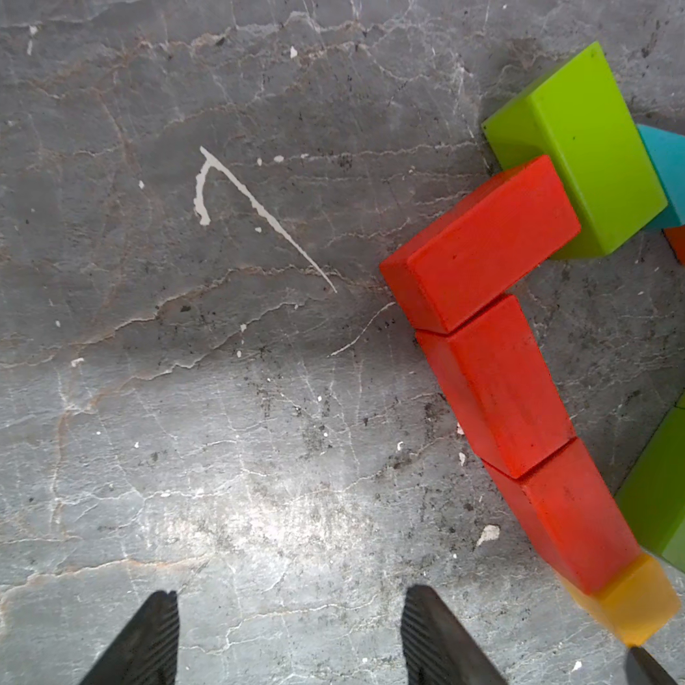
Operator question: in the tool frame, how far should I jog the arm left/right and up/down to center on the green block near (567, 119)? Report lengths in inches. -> 3.6 inches right, 3.7 inches up.
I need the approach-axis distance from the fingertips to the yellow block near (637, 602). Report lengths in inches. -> 2.3 inches.
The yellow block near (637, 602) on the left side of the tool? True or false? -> False.
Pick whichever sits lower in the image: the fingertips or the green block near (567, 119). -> The fingertips.
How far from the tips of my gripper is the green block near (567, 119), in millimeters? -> 167 millimeters.
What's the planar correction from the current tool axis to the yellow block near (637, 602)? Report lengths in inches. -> 5.5 inches right, 2.7 inches down.
